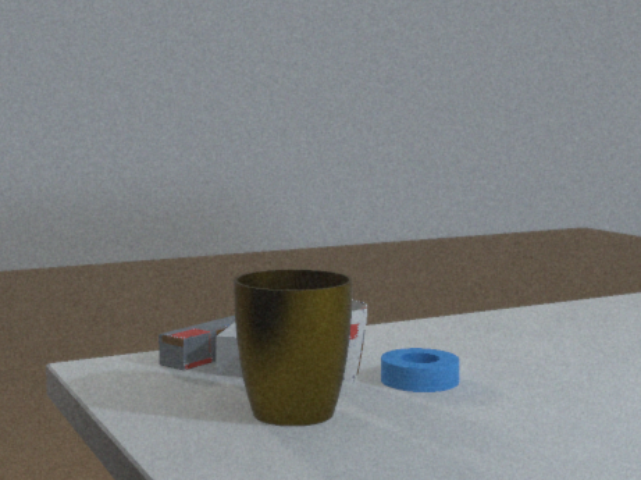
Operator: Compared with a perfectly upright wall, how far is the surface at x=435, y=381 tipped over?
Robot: 0 degrees
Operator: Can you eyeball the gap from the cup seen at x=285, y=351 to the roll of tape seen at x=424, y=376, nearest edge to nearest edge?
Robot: 6.3 centimetres
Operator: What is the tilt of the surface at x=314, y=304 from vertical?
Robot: 1 degree
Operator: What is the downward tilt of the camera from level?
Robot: 8 degrees
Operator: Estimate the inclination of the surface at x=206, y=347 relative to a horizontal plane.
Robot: 90 degrees
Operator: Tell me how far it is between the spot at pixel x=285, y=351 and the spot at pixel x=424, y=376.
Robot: 14.5 centimetres
